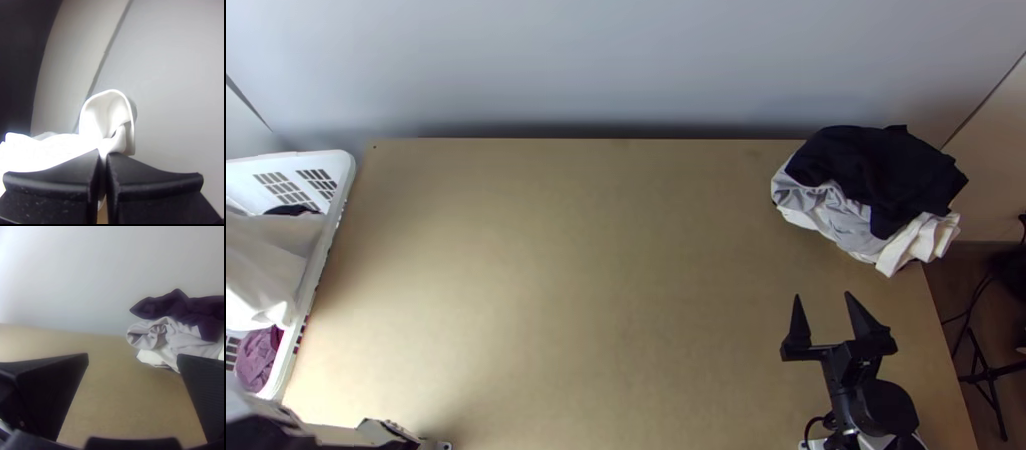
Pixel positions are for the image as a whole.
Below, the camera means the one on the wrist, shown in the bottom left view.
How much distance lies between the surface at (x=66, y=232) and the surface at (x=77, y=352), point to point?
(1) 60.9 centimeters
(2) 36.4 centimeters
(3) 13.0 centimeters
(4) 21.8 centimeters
(1)
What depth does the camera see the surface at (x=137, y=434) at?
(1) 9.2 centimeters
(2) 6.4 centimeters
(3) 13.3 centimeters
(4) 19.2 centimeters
(4)
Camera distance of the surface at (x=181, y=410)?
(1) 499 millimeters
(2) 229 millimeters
(2)
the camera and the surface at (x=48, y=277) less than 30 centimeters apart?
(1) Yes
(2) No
(2)
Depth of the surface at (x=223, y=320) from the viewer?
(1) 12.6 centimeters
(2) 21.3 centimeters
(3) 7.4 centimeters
(2)
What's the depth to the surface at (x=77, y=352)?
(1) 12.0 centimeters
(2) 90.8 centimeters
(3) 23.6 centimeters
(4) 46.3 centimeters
(4)
